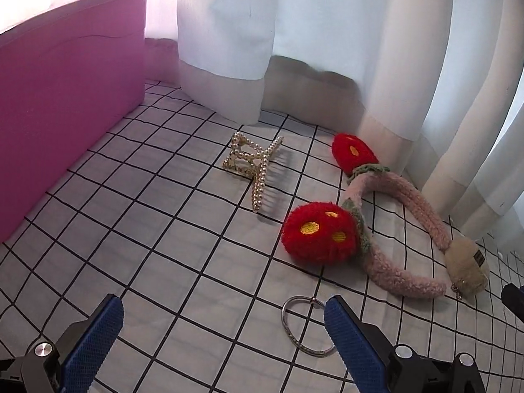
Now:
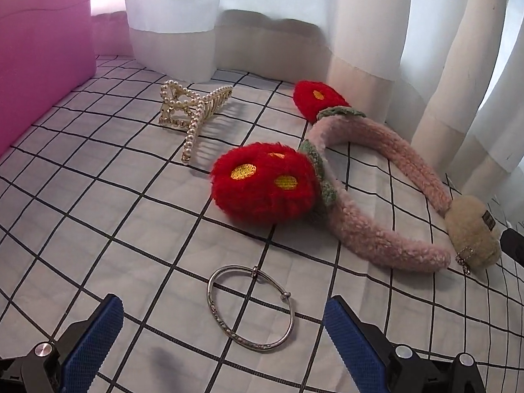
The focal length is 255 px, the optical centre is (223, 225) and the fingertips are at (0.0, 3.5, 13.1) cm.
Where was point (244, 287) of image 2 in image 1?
[305, 311]
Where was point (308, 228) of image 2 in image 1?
[349, 268]
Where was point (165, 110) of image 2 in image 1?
[232, 159]
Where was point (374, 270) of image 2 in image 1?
[391, 297]
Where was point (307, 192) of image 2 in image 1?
[352, 244]
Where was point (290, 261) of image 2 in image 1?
[334, 291]
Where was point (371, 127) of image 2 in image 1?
[394, 180]
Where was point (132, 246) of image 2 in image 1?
[219, 280]
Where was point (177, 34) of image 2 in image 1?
[235, 79]
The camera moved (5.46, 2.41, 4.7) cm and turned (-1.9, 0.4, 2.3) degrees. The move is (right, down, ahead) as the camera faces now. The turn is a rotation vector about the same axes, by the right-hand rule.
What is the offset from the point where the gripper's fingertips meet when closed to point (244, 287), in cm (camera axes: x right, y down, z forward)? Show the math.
Same point in image 1: (305, 311)
Lens distortion: too large to triangulate
Depth ≈ 14.3 cm
Right of the camera = (x − centre x) × depth ÷ focal length = (244 − 223) × 14.3 ÷ 255 = 1.2 cm
Down from the camera = (y − centre y) × depth ÷ focal length = (287 − 225) × 14.3 ÷ 255 = 3.5 cm
Offset = (right, down, depth) − fingertips = (1.2, 3.5, 14.3) − (0.0, 3.5, 13.1) = (1.2, 0.0, 1.2) cm
Between the fingers? maybe
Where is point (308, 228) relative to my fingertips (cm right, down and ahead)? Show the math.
Same point in image 1: (349, 268)
Lens distortion: too large to triangulate
Depth ≈ 16.5 cm
Right of the camera ≈ 5.7 cm
Down from the camera ≈ 0.2 cm
Offset = (right, down, depth) − fingertips = (5.7, 0.2, 16.5) − (0.0, 3.5, 13.1) = (5.7, -3.3, 3.4) cm
Between the fingers? no
